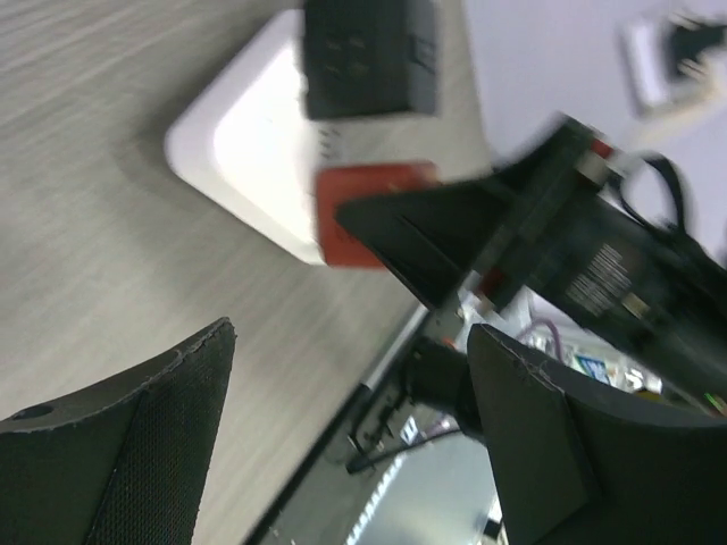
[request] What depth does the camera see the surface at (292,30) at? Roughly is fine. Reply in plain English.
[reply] The depth is 0.23 m.
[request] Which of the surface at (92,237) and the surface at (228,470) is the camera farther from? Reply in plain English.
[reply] The surface at (228,470), I'd say.
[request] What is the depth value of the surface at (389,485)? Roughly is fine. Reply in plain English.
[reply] It's 0.46 m away.
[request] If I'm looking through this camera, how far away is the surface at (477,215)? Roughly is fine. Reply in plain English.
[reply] 0.20 m from the camera.
